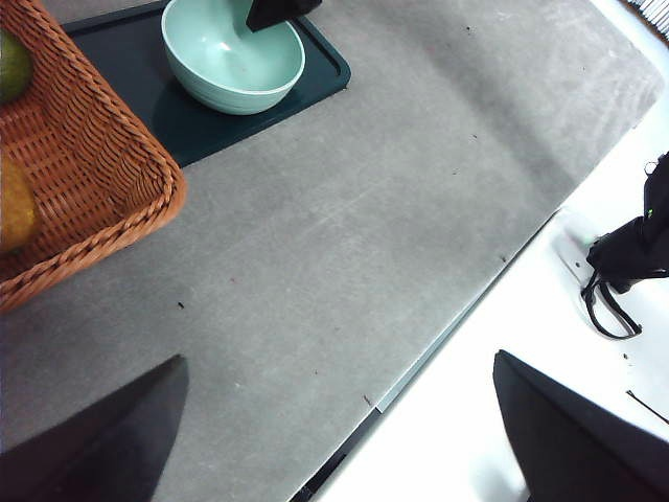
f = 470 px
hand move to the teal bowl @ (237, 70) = 10.3 centimetres to the left, then 7.4 centimetres up, then 38.9 centimetres forward
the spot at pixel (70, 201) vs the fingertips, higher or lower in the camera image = higher
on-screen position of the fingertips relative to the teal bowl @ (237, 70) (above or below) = below
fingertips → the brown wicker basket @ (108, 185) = 29.7 centimetres
